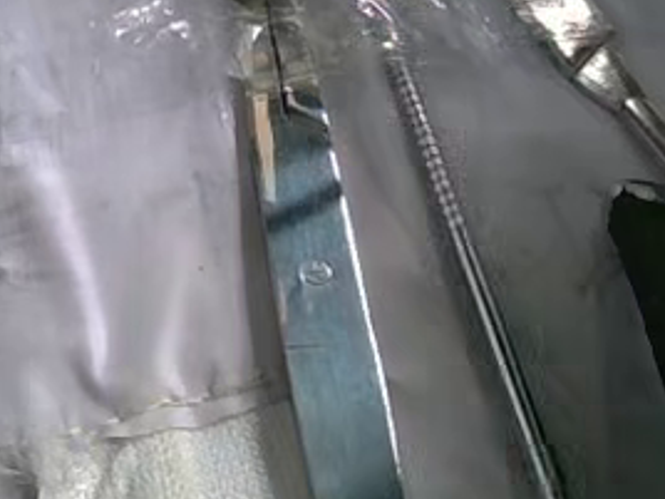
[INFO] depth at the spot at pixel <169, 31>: 4.9 inches
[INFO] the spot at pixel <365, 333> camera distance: 4.0 inches
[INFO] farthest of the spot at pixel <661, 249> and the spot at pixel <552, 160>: The spot at pixel <552, 160>
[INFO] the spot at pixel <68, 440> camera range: 3.6 inches
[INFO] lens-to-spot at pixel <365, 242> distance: 4.2 inches
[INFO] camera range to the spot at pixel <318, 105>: 4.6 inches
